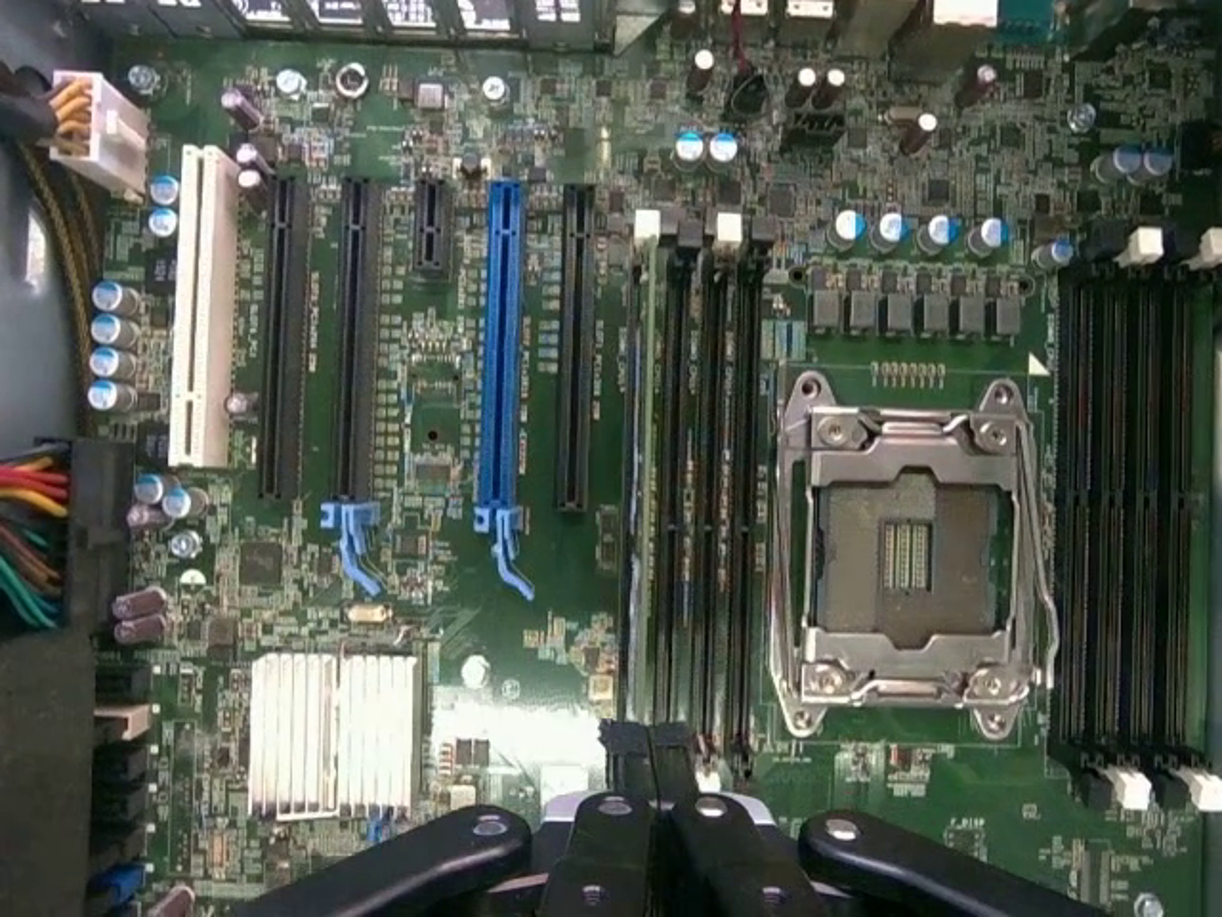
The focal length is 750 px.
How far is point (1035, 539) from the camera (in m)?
0.211
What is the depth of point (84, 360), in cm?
20.9
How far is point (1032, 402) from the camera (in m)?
0.217
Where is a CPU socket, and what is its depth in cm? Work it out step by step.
Location: (909, 593)
Edge pixels: (911, 706), (916, 410)
Apparent span = sqrt((916 - 911)**2 + (706 - 410)**2) = 296 px
True span ~ 8.3 cm
Distance = focal length * true span / apparent span = 750 * 8.3 / 296 = 21.0 cm
